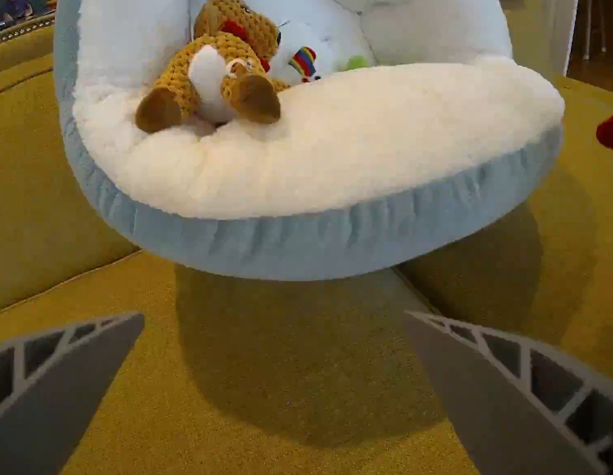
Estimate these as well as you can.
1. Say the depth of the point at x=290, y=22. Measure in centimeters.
45.7
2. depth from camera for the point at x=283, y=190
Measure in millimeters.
215
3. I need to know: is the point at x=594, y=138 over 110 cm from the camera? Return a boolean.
False
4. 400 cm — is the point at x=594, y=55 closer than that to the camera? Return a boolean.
True
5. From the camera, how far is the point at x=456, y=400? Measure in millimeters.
92
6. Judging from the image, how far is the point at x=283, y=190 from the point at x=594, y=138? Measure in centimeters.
55.6
